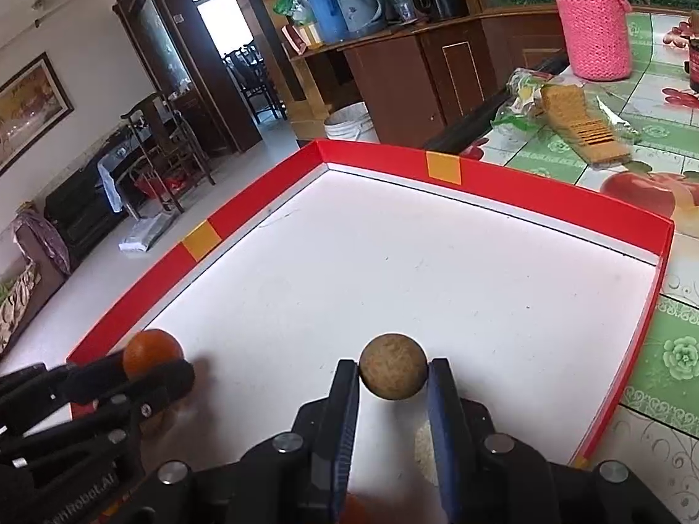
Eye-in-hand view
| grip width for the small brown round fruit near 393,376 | 2.0 cm. |
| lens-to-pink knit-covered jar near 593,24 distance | 28.3 cm. |
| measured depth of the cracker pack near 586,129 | 23.7 cm. |
